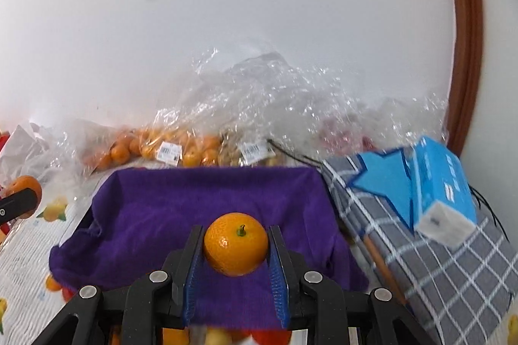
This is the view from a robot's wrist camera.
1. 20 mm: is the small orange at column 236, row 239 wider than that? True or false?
true
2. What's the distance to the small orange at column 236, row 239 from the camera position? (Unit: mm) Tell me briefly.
100 mm, roughly.
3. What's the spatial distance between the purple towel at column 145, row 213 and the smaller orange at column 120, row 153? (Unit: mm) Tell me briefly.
Close to 188 mm.
